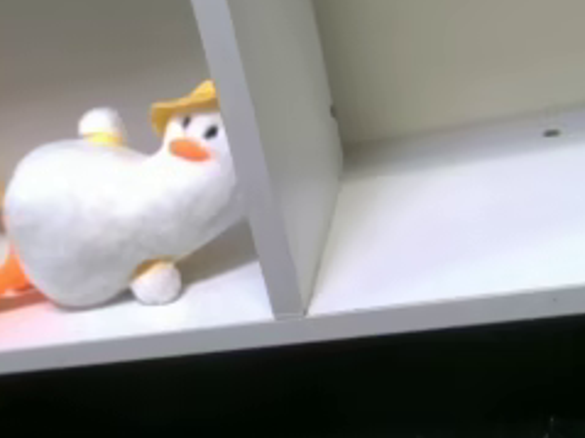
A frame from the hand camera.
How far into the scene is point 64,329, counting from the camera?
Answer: 0.352 m, roughly.
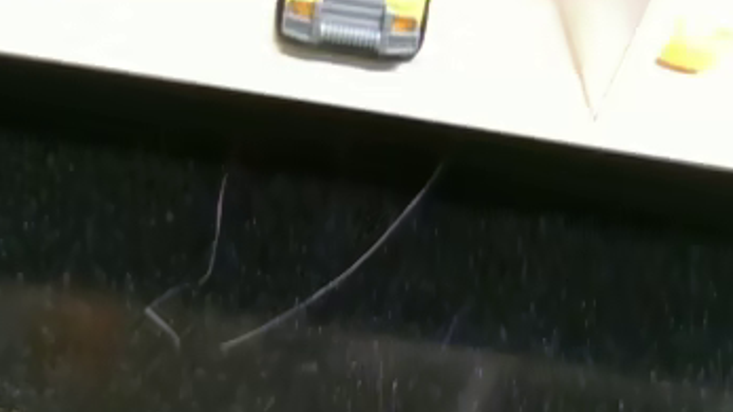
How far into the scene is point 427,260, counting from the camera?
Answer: 0.343 m, roughly.
